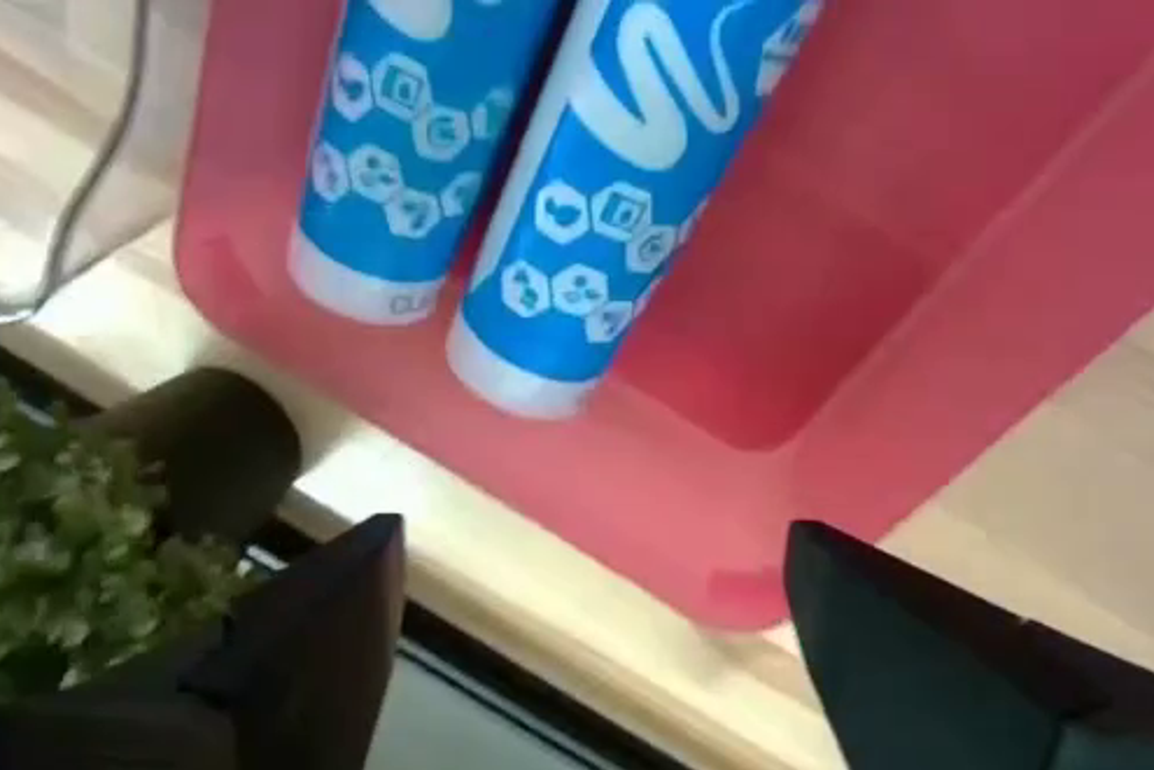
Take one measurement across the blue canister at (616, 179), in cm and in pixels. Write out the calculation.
Physical size ≈ 4.0 cm
Opposite edges: (530, 128), (693, 224)
Apparent size = √((693 - 530)² + (224 - 128)²) = 189 px
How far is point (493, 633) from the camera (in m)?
0.35
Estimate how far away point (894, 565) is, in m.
0.09
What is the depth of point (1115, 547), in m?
0.23
